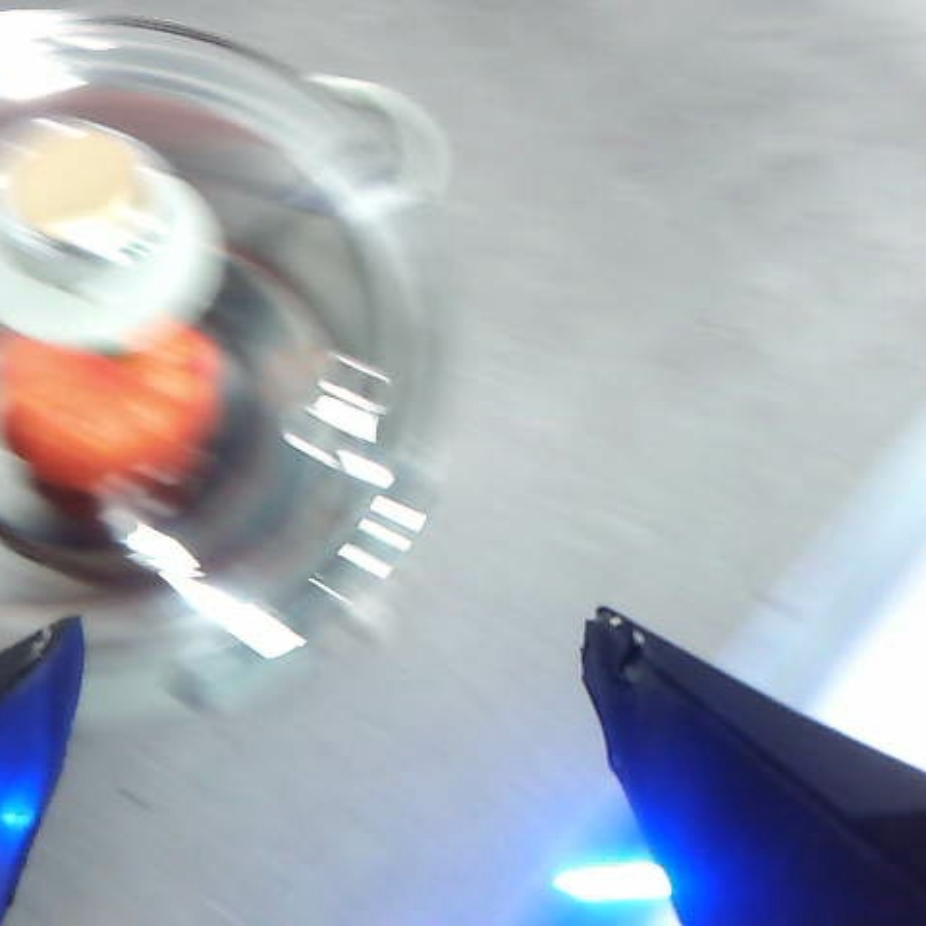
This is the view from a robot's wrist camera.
Would turning the camera left reduce the error in centring the lid at <74, 330>?
Answer:
yes
After mirroring the image left-to-right, on which side of the gripper, left or right, would the orange pumpkin at <108, 406> sit?
Answer:
right
Suppose the orange pumpkin at <108, 406> was the goal and the gripper had been traveling to the left as the camera sees it. Has it stopped short or overshot?
Answer:
stopped short
Looking through the wrist camera, on which side of the gripper would you not find the lid at <74, 330>: left or right?
Answer:
right
